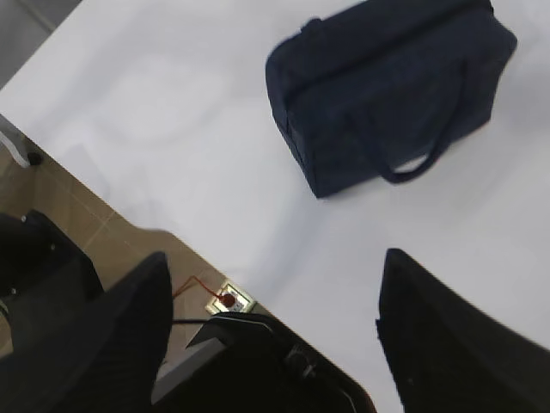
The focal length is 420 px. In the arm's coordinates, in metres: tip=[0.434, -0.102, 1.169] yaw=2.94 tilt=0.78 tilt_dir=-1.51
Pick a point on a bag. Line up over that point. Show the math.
Bag: pixel (381, 83)
Where the gripper would land: (353, 316)
Gap right in the image ≈ 0.048 m
Gap up in the image ≈ 0.198 m
Image right, in the arm's axes = (cos(yaw), sin(yaw)) = (cos(2.94), sin(2.94)) = (-0.980, 0.200)
Image up, in the arm's axes = (-sin(yaw), cos(yaw)) = (-0.200, -0.980)
Move = gap right · image right + gap up · image up = 0.048 · (-0.980, 0.200) + 0.198 · (-0.200, -0.980) = (-0.087, -0.184) m
Target = tip + move = (0.434, -0.102) + (-0.087, -0.184) = (0.347, -0.286) m
Distance to move = √((-0.087)² + (-0.184)²) = 0.204 m
Lined up to begin with (within 0.02 m)? 0.204 ≥ 0.02, so no
